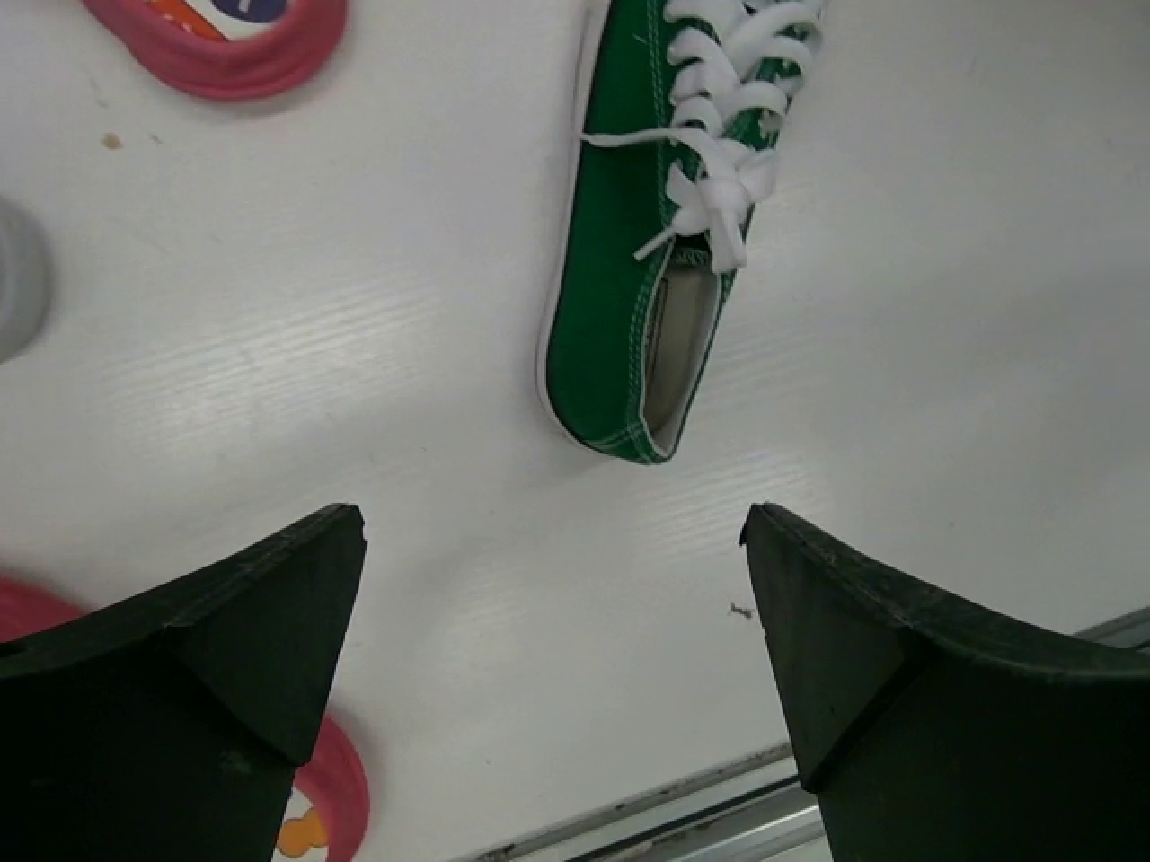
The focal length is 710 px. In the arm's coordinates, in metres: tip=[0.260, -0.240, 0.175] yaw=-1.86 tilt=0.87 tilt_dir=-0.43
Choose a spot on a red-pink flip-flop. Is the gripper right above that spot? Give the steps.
Red-pink flip-flop: pixel (173, 40)
Spot straight below the gripper: (509, 465)
Offset right in the picture ≈ -0.119 m
Offset up in the picture ≈ 0.155 m
Picture right, in the arm's axes = (cos(yaw), sin(yaw)) = (cos(-1.86), sin(-1.86)) = (-0.285, -0.958)
Picture up, in the arm's axes = (-sin(yaw), cos(yaw)) = (0.958, -0.285)
Move = offset right · picture right + offset up · picture up = -0.119 · (-0.285, -0.958) + 0.155 · (0.958, -0.285) = (0.182, 0.070) m
Target = tip + move = (0.260, -0.240) + (0.182, 0.070) = (0.442, -0.170) m
Length of the move = √(0.182² + 0.070²) = 0.195 m
Lined up (within 0.02 m)? 0.195 ≥ 0.02, so no
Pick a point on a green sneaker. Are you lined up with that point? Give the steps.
Green sneaker: pixel (689, 81)
Spot straight below the gripper: (509, 465)
Offset right in the picture ≈ 0.060 m
Offset up in the picture ≈ 0.139 m
Picture right, in the arm's axes = (cos(yaw), sin(yaw)) = (cos(-1.86), sin(-1.86)) = (-0.285, -0.958)
Picture up, in the arm's axes = (-sin(yaw), cos(yaw)) = (0.958, -0.285)
Move = offset right · picture right + offset up · picture up = 0.060 · (-0.285, -0.958) + 0.139 · (0.958, -0.285) = (0.116, -0.097) m
Target = tip + move = (0.260, -0.240) + (0.116, -0.097) = (0.376, -0.337) m
Length of the move = √(0.116² + (-0.097)²) = 0.151 m
Lined up (within 0.02 m)? 0.151 ≥ 0.02, so no
